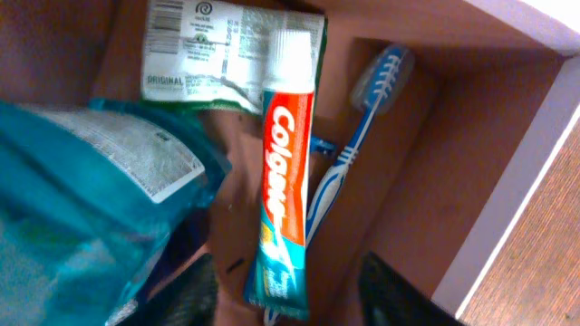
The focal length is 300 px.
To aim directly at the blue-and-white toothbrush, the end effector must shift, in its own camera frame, up.
